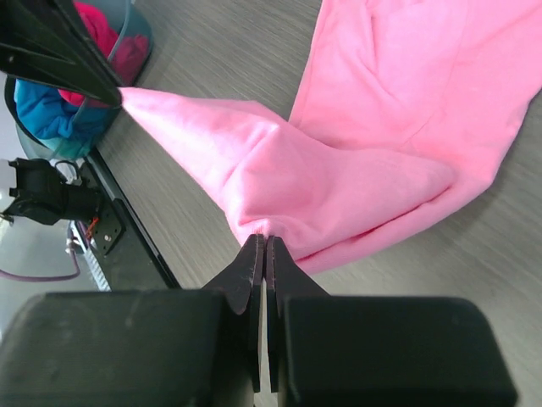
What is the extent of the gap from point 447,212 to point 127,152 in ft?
1.717

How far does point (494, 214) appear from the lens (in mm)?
286

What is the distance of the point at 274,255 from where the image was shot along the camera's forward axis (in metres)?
0.114

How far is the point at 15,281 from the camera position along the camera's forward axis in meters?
0.753

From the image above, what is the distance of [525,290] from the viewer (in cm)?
26.8

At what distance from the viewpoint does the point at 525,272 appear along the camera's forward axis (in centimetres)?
26.9

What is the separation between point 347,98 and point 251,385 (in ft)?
1.134

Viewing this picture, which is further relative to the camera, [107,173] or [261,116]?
[107,173]

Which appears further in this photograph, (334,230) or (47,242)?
(47,242)

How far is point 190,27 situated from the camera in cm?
54.8

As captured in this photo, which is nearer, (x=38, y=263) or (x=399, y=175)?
(x=399, y=175)

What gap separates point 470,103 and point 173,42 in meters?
0.478

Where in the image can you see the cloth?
(356,162)

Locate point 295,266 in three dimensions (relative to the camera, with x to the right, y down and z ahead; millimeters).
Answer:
(7, 20, 104)

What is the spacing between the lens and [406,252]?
1.051 feet

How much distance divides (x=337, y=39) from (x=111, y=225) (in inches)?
18.09

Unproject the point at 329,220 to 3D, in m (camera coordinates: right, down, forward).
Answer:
(0.036, 0.011, 0.211)

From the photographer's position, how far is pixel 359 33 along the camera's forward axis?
374 mm
